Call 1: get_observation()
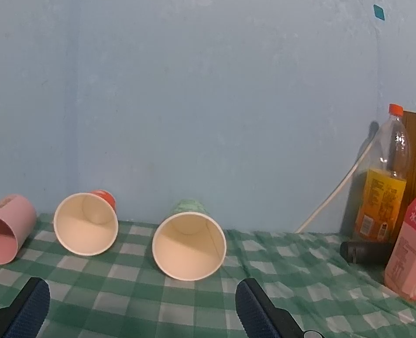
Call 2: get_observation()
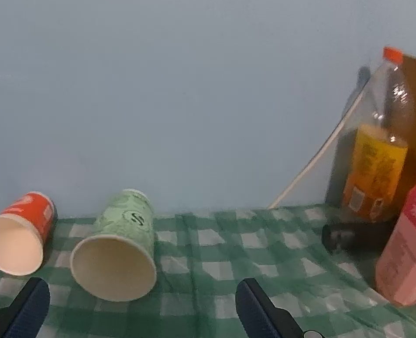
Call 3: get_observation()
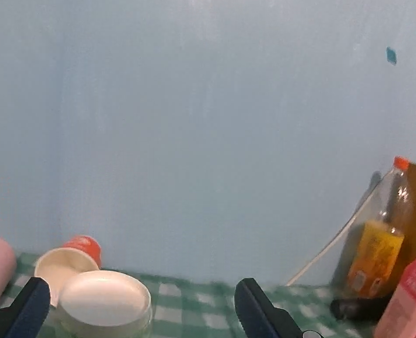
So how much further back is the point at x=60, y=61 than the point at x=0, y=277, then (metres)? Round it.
0.11 metres
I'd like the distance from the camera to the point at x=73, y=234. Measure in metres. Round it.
0.38 metres
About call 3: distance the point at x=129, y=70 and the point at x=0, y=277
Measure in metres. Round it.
0.33 metres
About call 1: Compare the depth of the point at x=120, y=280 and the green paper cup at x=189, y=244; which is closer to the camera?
the point at x=120, y=280
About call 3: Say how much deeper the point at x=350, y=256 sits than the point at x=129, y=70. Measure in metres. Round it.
0.11 metres
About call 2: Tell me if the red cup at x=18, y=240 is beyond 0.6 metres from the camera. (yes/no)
no
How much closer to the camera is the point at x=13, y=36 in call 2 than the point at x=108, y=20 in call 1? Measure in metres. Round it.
0.12 metres
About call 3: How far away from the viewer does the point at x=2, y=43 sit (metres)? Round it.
0.31 metres
